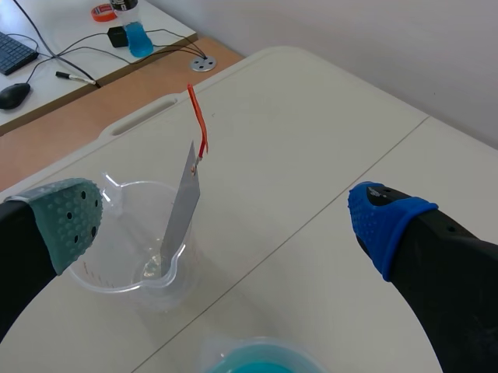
If the robot picked up the blue solution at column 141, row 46, it would carry it to the keyboard at column 16, row 54 by moving it to the left in the frame.
In this picture, the blue solution is positioned, with respect to the mouse, to the right.
